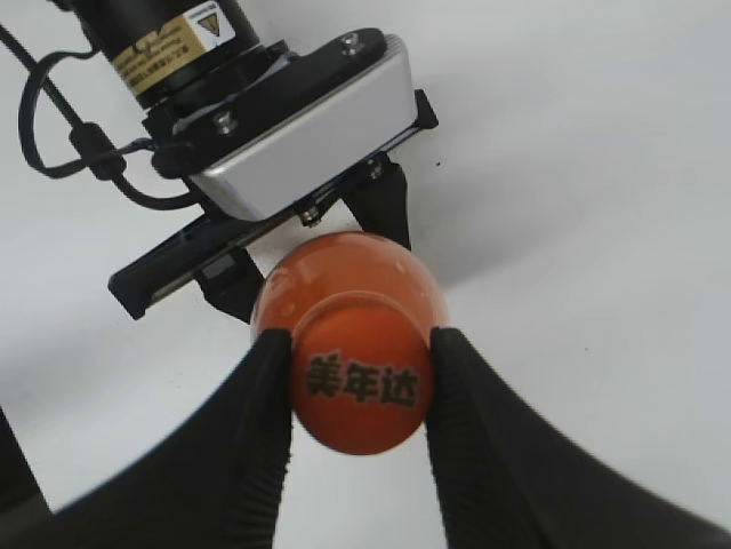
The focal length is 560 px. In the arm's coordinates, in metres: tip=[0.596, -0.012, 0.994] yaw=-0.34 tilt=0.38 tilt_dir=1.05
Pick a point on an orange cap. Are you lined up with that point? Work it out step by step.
Orange cap: pixel (360, 383)
Going straight down, the gripper lands at: (362, 372)
Gap right in the image ≈ -0.002 m
Gap up in the image ≈ 0.003 m
Image right, in the arm's axes = (cos(yaw), sin(yaw)) = (cos(-0.34), sin(-0.34)) = (0.943, -0.333)
Image up, in the arm's axes = (-sin(yaw), cos(yaw)) = (0.333, 0.943)
Move = gap right · image right + gap up · image up = -0.002 · (0.943, -0.333) + 0.003 · (0.333, 0.943) = (-0.001, 0.003) m
Goal = tip + move = (0.596, -0.012) + (-0.001, 0.003) = (0.595, -0.009) m
Length of the move = √((-0.001)² + 0.003²) = 0.003 m
Lined up (within 0.02 m)? 0.003 < 0.02, so yes
